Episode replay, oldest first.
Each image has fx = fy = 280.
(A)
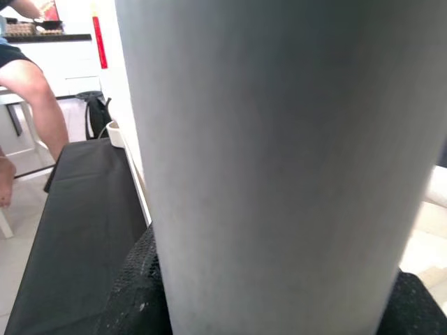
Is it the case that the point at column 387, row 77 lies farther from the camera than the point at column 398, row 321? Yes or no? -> No
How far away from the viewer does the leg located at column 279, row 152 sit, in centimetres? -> Around 4.5 cm
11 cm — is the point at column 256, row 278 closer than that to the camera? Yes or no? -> Yes
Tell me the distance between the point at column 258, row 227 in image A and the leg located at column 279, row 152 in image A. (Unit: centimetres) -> Around 1.5 cm
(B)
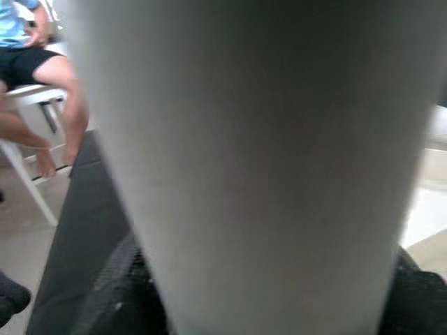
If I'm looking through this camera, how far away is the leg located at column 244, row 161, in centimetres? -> Around 4.5 cm
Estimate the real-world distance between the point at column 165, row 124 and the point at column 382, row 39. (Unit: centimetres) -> Around 3.4 cm
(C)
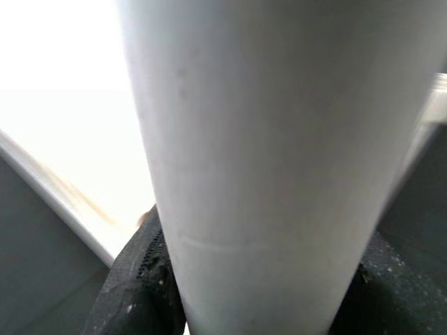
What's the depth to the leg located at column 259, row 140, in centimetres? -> Around 4.4 cm
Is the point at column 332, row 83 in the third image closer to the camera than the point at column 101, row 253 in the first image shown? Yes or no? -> Yes
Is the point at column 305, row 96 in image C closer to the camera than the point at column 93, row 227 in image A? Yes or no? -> Yes
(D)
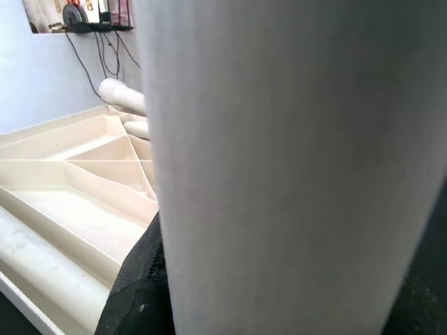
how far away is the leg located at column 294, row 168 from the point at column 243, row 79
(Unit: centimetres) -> Around 1.6 cm
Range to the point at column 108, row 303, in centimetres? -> Around 6.0 cm
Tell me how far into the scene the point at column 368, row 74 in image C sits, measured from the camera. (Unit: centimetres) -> Around 4.0 cm
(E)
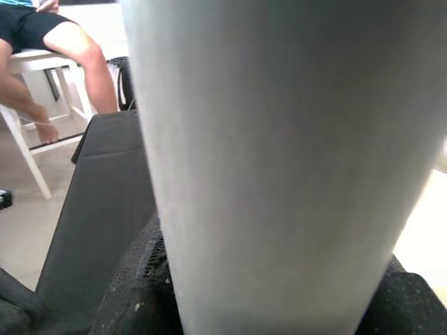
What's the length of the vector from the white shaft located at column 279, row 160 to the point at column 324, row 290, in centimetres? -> Around 3.2 cm
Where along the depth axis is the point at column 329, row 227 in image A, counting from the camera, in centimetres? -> Around 5.0 cm
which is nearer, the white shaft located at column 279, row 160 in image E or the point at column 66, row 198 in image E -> The white shaft located at column 279, row 160 in image E
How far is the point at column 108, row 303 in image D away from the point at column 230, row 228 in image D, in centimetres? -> Around 3.2 cm
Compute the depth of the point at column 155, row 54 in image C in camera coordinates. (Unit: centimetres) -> Around 4.3 cm
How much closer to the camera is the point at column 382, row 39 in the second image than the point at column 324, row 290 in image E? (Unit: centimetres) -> 2.0 cm
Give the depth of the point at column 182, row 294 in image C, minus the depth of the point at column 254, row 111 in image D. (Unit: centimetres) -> 2.1 cm
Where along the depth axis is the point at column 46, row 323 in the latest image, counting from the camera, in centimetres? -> Around 23.2 cm
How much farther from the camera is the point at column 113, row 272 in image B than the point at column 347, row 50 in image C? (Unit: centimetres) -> 2.4 cm
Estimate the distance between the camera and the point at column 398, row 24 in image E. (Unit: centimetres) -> Around 3.6 cm
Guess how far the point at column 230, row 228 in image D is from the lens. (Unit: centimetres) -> Around 5.3 cm
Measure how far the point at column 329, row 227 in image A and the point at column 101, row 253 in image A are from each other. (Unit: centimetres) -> Around 32.3 cm
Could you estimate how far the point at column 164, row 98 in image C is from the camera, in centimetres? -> Around 4.6 cm
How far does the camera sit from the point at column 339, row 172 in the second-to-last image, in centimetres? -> Around 4.7 cm
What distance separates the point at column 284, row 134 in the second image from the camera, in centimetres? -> Around 4.3 cm
